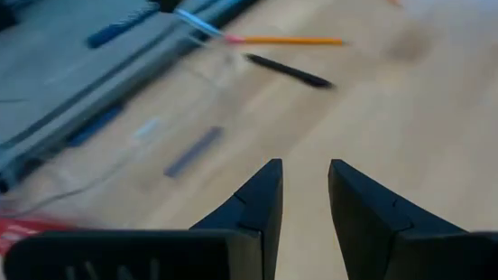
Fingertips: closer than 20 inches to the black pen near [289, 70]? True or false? True
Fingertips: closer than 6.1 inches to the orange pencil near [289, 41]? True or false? False
